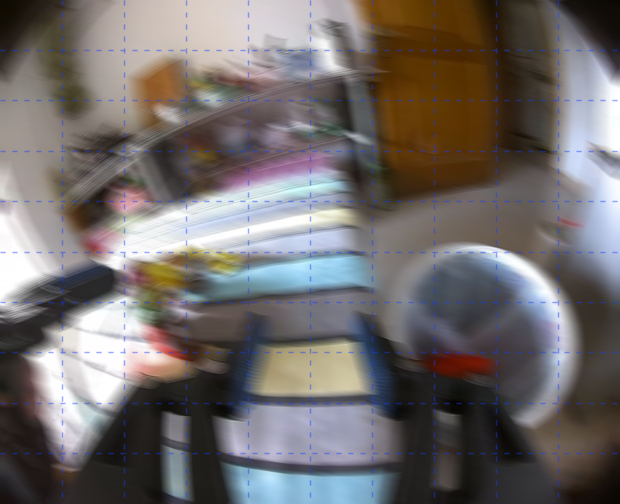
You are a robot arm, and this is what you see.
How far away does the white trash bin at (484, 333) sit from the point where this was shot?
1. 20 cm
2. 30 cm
2
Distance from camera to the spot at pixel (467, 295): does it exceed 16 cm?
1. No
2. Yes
2
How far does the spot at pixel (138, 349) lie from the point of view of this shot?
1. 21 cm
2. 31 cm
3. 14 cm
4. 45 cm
1
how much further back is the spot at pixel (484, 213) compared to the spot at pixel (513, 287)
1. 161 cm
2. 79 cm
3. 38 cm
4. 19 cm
2
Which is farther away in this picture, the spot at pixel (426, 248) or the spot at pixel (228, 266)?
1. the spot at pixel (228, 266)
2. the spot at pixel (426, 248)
2
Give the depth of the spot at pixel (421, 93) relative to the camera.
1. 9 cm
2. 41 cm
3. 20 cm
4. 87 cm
4
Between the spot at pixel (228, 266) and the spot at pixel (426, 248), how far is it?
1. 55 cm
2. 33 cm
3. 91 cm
3
